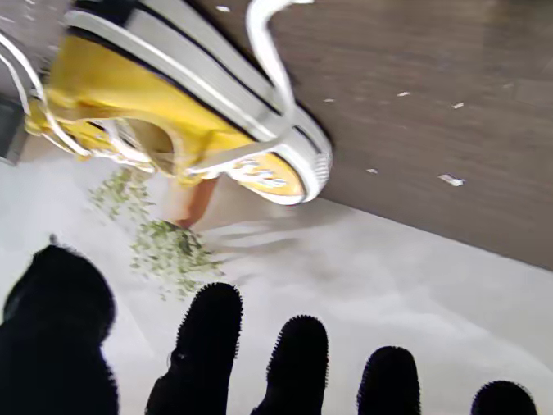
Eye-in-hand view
what is distance of pixel 380,168 to the camera
=> around 0.364 metres
am i right that pixel 493,57 is further from camera than pixel 423,197
Write 1 for yes and 0 for no.
=> 0
Is pixel 348,88 out past 0.1 metres from the camera? Write 1 for yes and 0 for no.
=> 1
What's the range from the camera to pixel 93,167?
=> around 0.731 metres
What's the distance to pixel 410,121 from the camera position?
=> around 0.247 metres
